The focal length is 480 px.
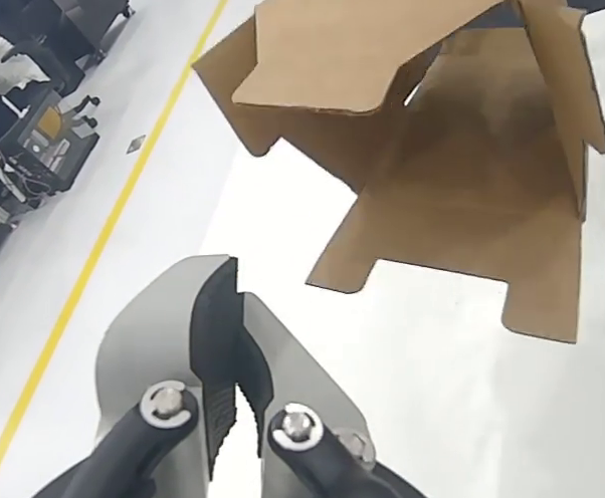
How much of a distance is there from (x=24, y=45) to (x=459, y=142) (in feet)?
11.999

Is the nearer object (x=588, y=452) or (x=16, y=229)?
(x=588, y=452)

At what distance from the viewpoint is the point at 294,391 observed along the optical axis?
99 millimetres

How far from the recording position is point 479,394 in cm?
37.1

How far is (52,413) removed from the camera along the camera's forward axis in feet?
5.368

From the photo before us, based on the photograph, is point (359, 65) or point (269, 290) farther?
point (269, 290)

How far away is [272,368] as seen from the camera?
104 millimetres

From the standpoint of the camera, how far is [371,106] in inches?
5.06

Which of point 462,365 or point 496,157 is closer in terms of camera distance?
point 496,157

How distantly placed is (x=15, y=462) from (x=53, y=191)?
1.797 meters

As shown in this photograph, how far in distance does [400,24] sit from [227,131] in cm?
215.6

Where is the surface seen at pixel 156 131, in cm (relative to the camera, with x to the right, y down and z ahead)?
(-79.9, -65.2, 262.4)

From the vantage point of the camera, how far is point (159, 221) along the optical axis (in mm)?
2060

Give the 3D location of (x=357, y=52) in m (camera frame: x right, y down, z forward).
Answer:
(0.015, -0.056, 0.147)

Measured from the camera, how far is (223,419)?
0.108 metres

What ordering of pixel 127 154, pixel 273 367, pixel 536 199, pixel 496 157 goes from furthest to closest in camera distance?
pixel 127 154 > pixel 496 157 > pixel 536 199 > pixel 273 367

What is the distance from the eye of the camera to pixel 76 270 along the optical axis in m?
2.175

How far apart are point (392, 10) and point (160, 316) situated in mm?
122

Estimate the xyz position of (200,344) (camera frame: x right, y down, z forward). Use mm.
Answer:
(-21, 20, 99)

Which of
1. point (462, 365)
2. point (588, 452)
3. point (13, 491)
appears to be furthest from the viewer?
point (13, 491)

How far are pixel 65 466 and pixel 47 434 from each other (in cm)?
20.8

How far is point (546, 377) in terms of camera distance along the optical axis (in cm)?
35.7

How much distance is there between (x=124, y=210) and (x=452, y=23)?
2312 millimetres
